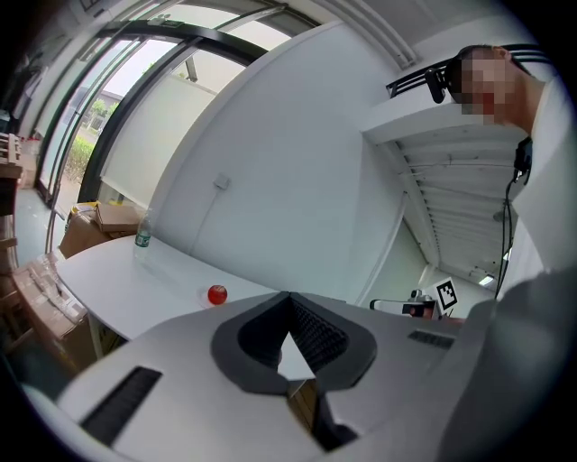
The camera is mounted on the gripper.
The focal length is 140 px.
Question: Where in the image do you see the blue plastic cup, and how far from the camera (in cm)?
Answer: I can't tell, because I don't see any blue plastic cup.

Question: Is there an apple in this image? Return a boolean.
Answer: true

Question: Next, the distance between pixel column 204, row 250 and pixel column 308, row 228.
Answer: Roughly 76.6 cm in a straight line.

